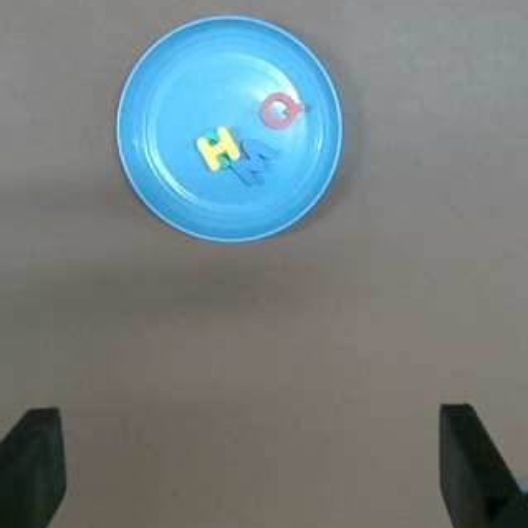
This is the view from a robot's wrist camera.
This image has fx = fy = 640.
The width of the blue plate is 197 mm.
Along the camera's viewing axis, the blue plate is 573 mm out.
